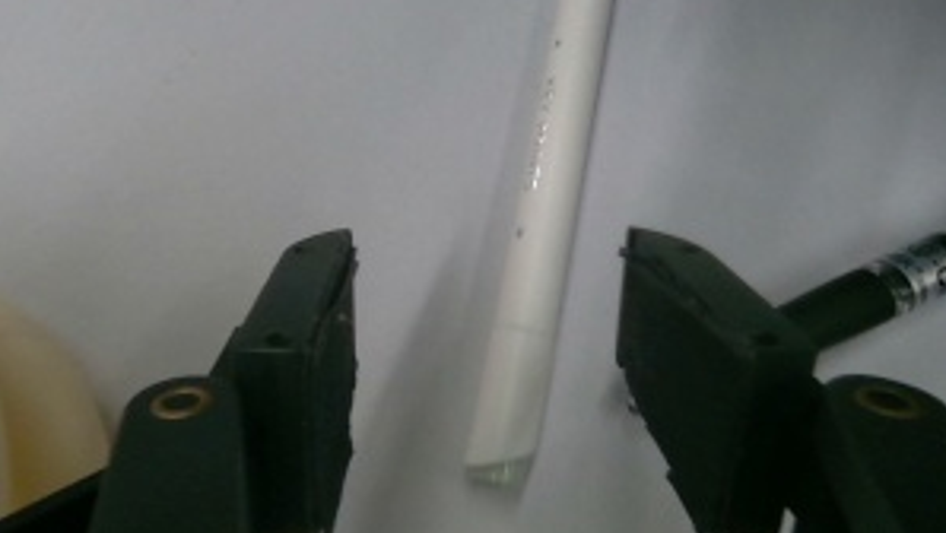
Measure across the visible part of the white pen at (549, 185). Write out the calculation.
Real size ≈ 1.3 cm
Edge pixels: (522, 180), (581, 192)
Size in pixels = √((581 − 522)² + (192 − 180)²) = 60 px
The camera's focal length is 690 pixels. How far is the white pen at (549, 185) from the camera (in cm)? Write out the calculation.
Distance from the camera = focal length × real size / size in pixels = 690 × 1.3 / 60 = 14.9 cm
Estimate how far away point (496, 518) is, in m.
0.13
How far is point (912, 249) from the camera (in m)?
0.14
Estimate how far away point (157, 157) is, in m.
0.16
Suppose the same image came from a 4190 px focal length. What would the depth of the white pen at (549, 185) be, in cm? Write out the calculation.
Distance from the camera = focal length × real size / size in pixels = 4190 × 1.3 / 60 = 90.8 cm
